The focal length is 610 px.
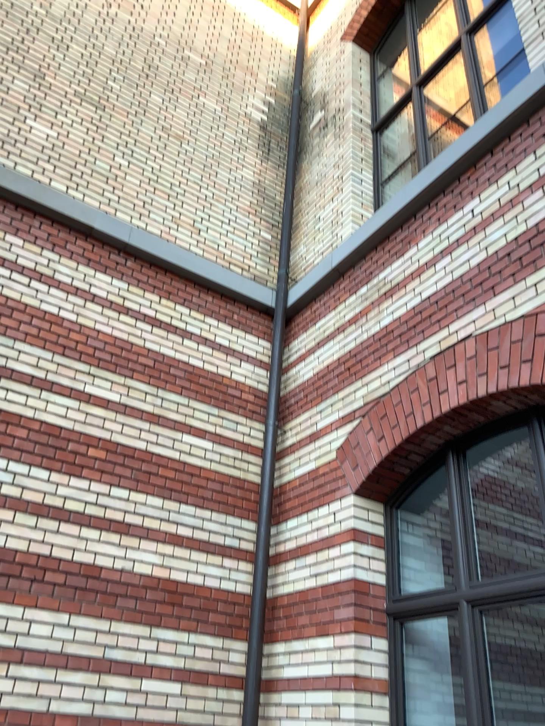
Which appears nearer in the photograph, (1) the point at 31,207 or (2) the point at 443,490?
(2) the point at 443,490

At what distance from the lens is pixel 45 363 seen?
155 inches

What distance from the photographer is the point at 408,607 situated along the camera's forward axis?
3.22 metres

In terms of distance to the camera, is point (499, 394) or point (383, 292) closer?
point (499, 394)

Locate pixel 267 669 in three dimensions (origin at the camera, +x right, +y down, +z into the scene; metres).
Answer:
(-0.03, 1.94, 3.74)

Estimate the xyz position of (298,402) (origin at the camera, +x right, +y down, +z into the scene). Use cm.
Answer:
(21, 36, 467)

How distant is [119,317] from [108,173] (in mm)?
1346

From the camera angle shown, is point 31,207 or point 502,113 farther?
point 31,207

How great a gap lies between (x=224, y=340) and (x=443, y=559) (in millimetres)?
2277

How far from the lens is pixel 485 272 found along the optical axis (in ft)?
11.0

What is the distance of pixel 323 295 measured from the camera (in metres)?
4.92

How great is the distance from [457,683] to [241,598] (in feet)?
5.16

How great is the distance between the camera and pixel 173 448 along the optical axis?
13.9 feet

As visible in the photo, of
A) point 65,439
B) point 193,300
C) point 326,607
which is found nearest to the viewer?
point 326,607

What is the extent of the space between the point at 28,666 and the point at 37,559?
0.55 metres

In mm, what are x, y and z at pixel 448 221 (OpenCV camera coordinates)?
(1109, -842, 3791)

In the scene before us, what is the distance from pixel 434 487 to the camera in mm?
3988

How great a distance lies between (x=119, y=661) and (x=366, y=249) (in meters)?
3.22

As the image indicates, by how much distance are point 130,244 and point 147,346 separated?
85cm

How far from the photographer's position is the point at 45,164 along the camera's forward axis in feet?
15.2

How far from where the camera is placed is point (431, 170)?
4043mm

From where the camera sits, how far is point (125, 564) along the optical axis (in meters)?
3.71

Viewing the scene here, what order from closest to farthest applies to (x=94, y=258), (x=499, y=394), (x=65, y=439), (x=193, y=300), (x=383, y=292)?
(x=499, y=394) → (x=65, y=439) → (x=383, y=292) → (x=94, y=258) → (x=193, y=300)
